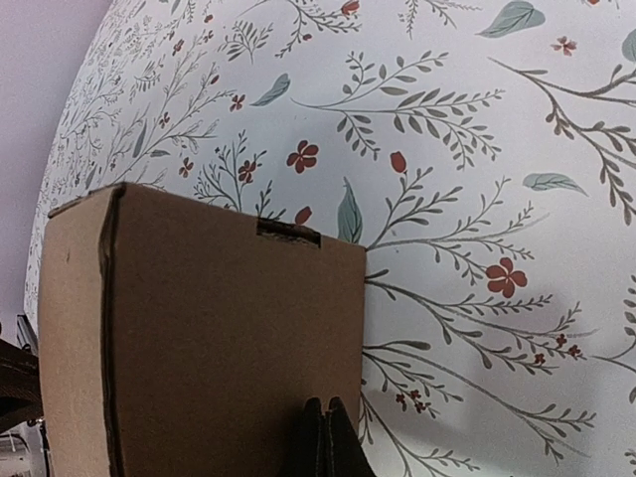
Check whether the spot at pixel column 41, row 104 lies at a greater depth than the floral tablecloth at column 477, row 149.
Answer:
Yes
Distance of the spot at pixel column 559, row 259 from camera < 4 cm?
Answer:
No
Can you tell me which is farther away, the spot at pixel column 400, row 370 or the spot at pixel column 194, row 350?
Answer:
The spot at pixel column 400, row 370
